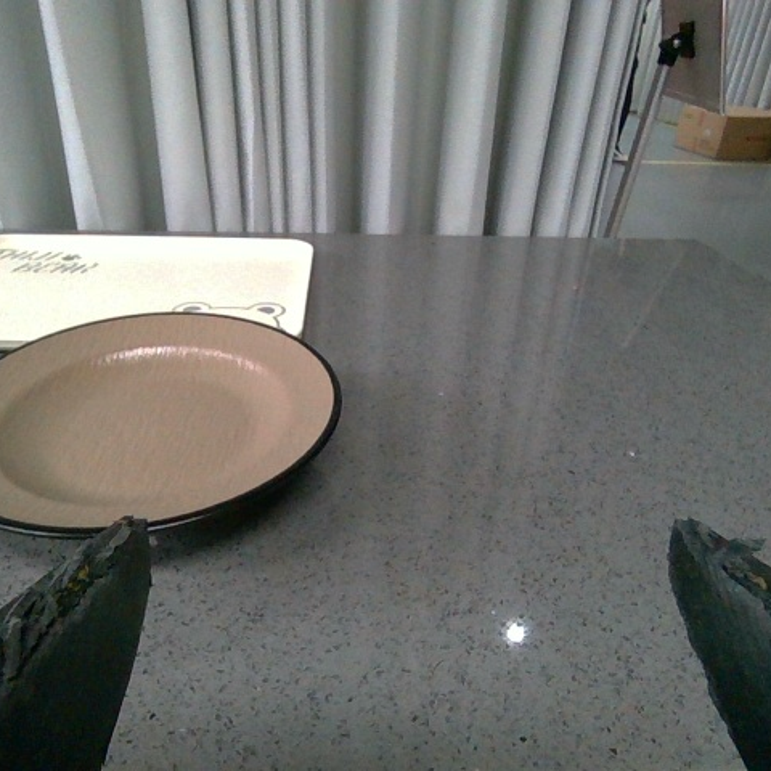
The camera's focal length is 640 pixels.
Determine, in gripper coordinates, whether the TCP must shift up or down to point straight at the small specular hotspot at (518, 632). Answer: down
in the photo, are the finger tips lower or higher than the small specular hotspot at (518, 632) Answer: higher
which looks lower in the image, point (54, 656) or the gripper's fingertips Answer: point (54, 656)
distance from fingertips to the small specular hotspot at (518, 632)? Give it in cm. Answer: 22 cm
